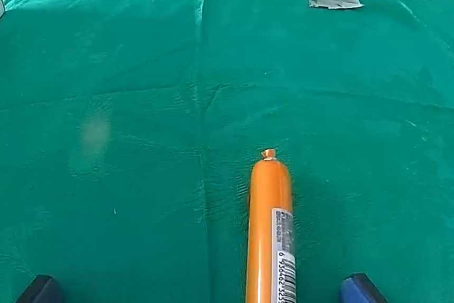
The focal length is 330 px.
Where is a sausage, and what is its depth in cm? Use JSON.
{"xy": [272, 289], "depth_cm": 9.5}
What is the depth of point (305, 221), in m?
0.127
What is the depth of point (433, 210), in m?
0.127
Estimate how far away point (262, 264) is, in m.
0.101
